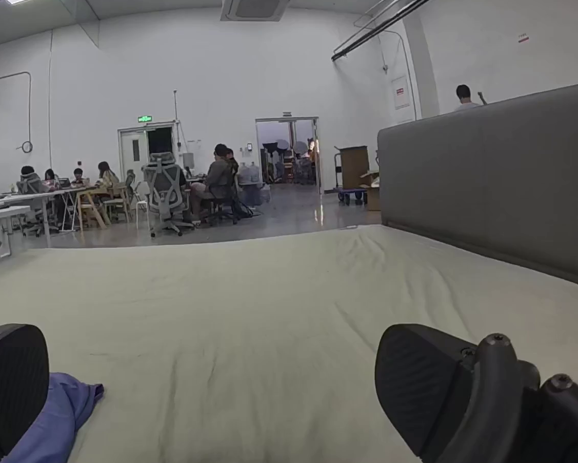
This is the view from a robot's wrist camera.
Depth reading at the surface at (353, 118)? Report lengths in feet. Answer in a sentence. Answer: Seen from the camera, the surface at (353, 118) lies at a depth of 26.1 ft.
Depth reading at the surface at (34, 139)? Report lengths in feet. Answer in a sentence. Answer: Seen from the camera, the surface at (34, 139) lies at a depth of 17.0 ft.
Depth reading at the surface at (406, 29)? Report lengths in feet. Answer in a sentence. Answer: Seen from the camera, the surface at (406, 29) lies at a depth of 21.4 ft.
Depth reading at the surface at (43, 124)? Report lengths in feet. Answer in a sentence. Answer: Seen from the camera, the surface at (43, 124) lies at a depth of 17.1 ft.
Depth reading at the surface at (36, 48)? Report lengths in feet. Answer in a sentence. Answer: Seen from the camera, the surface at (36, 48) lies at a depth of 15.1 ft.
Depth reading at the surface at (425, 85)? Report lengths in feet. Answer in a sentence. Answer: Seen from the camera, the surface at (425, 85) lies at a depth of 22.7 ft.
